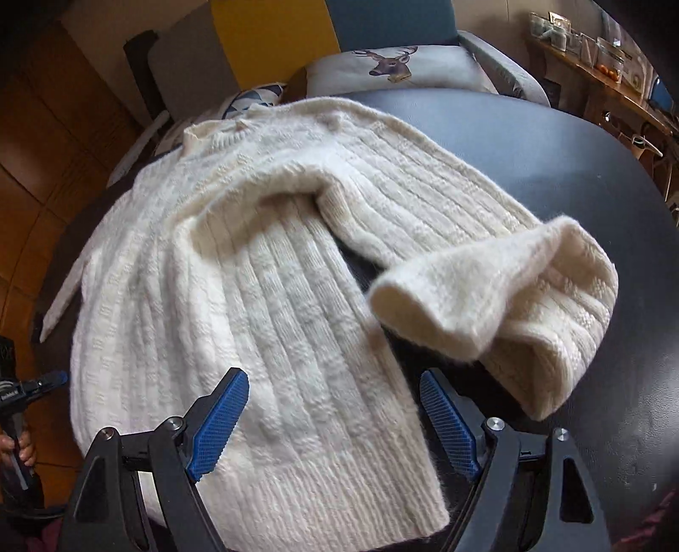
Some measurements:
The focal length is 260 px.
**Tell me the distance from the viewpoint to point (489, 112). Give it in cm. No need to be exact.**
23 cm from the camera.

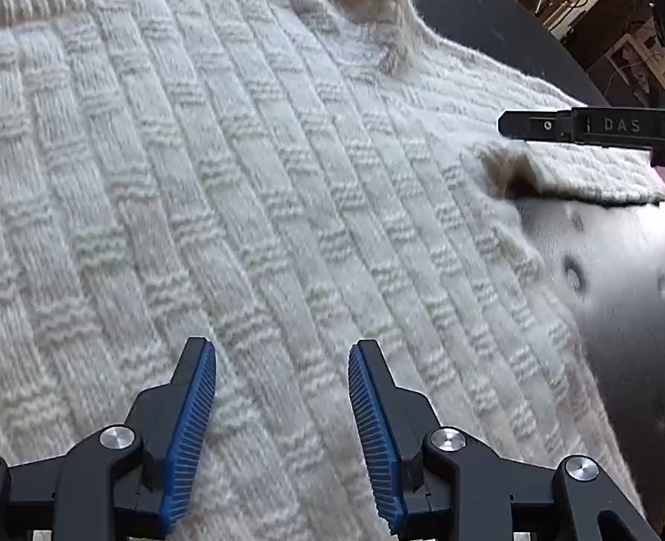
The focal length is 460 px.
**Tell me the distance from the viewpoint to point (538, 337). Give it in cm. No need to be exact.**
22 cm from the camera.

